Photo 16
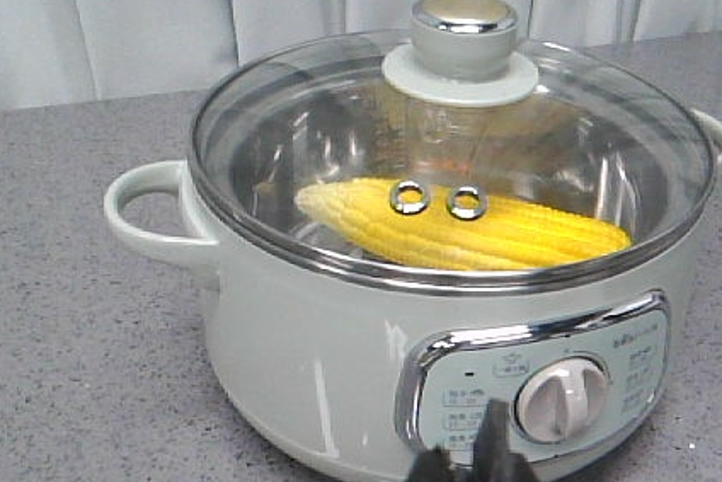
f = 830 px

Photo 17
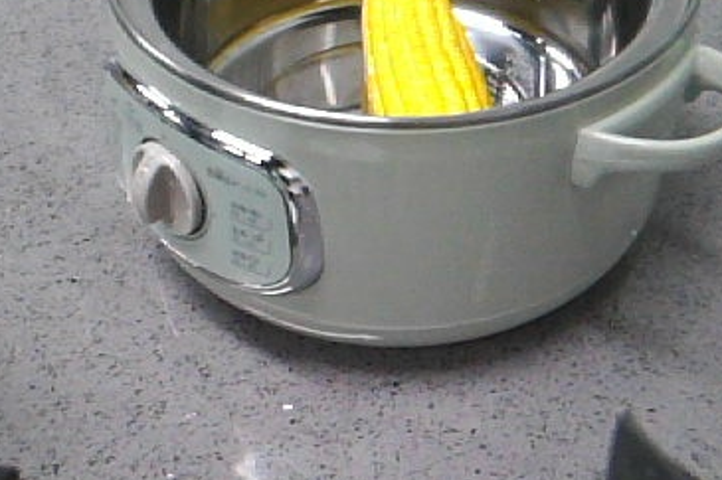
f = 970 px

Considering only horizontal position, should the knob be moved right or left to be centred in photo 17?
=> Right
